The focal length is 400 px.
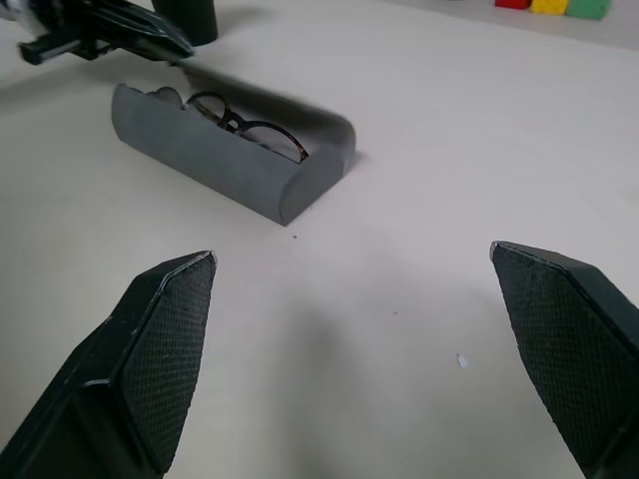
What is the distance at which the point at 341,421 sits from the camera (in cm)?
14.2

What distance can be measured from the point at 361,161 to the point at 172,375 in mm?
209

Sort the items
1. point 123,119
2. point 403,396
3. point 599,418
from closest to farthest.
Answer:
point 599,418, point 403,396, point 123,119

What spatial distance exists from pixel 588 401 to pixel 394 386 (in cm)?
8.9

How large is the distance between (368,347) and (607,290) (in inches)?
4.11

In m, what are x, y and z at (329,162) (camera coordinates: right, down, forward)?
(0.009, -0.044, 0.227)

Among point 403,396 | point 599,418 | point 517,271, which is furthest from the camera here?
point 403,396

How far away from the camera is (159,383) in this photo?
0.221ft

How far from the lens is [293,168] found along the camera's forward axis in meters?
0.203

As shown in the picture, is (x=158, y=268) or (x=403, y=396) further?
(x=403, y=396)

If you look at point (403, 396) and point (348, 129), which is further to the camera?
point (348, 129)

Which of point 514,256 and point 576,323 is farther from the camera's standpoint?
point 514,256

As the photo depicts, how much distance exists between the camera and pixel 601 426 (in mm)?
63

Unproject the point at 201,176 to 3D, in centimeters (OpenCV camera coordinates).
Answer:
(-6.6, -3.7, 23.3)

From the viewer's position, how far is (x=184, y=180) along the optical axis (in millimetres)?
257

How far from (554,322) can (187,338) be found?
72 millimetres

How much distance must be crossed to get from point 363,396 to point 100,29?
11.85 inches

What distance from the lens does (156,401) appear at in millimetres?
66

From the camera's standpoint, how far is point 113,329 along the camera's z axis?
63 mm

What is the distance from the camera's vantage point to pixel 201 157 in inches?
8.96

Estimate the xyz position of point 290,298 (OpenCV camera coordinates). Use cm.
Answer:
(-1.1, 2.7, 18.1)

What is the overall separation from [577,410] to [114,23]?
12.91 inches

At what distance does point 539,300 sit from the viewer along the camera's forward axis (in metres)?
0.080
